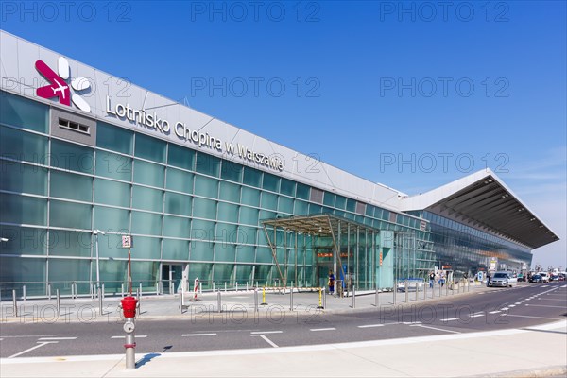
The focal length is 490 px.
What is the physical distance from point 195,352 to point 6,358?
379 cm

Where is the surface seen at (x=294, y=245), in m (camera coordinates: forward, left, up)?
(40.94, -0.90, -4.66)

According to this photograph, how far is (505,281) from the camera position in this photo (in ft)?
179

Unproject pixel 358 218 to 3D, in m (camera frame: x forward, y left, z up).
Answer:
(49.72, -7.56, -3.00)

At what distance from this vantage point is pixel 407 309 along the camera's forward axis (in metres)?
23.9

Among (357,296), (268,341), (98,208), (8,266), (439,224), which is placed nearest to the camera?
(268,341)

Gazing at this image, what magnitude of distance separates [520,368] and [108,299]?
2141 cm

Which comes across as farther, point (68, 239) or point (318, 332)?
point (68, 239)

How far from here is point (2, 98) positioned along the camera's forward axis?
71.5 ft

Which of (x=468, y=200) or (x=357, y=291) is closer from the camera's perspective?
(x=357, y=291)

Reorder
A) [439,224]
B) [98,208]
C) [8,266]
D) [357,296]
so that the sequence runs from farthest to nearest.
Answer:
[439,224]
[357,296]
[98,208]
[8,266]

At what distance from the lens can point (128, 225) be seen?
27.5 m

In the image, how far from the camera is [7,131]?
22.2m

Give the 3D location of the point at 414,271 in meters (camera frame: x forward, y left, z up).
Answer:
(59.00, -15.64, -9.88)

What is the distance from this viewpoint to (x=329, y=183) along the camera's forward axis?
45.3 meters

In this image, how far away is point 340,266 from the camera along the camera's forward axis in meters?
31.4

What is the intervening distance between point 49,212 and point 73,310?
6122 millimetres

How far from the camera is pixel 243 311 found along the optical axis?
19922 millimetres

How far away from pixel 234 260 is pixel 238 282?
1629 mm

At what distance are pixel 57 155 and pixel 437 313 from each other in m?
19.2

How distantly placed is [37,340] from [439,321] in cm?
1288

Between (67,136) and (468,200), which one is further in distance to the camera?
(468,200)

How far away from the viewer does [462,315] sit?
2042 centimetres
